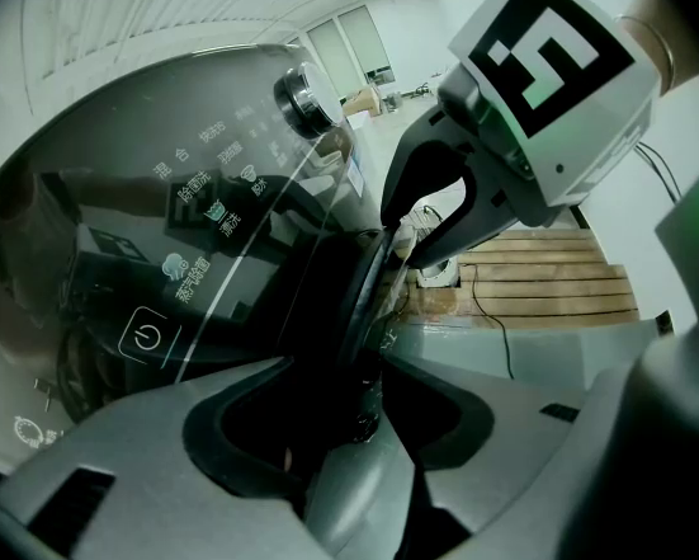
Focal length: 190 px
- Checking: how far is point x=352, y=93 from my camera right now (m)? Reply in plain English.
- About 3.867 meters from the camera.
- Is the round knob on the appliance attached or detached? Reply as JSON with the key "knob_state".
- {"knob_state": "attached"}
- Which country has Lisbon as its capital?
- Portugal
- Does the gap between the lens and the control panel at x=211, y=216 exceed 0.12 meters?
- nope
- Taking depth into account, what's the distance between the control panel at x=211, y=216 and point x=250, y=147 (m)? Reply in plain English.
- The distance is about 0.052 meters.
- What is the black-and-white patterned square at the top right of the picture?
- A fiducial marker
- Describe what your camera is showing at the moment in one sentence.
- Two grippers, one bearing a black-and-white square marker, are working beside a dark, glossy appliance panel with Chinese labels, with a slatted wooden surface and a white room behind.
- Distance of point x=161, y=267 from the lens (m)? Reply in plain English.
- I'd say 0.056 meters.
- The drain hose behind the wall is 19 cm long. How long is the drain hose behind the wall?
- 19 cm
